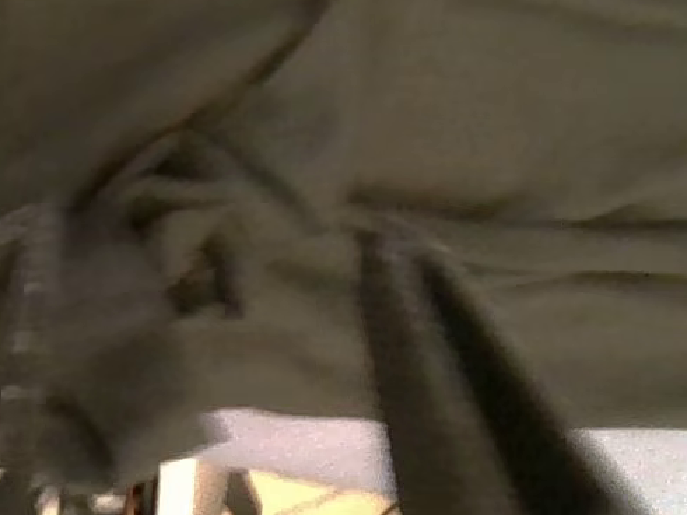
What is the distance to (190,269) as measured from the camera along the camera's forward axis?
0.26m

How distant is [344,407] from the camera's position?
0.38 metres

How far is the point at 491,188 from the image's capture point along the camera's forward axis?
1.166ft

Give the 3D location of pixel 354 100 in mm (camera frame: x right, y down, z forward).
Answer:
(3, -48, 279)

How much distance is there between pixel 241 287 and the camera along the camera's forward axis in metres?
0.27

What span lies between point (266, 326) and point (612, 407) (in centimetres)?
20.5

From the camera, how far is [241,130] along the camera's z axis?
0.27 metres

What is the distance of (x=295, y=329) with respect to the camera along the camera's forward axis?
0.34m

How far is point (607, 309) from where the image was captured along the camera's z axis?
42.5cm

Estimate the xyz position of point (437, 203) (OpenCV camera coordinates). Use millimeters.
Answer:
(33, -20, 348)

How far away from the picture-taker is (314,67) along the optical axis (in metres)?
0.27

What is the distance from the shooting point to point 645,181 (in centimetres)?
38.9

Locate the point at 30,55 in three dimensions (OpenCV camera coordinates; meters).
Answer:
(-0.082, -0.054, 0.228)
